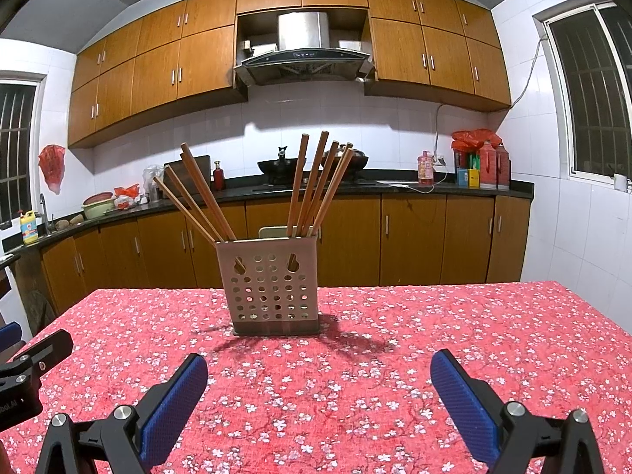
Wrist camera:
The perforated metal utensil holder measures 0.13 meters across.
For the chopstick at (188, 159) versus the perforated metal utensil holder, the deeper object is the perforated metal utensil holder.
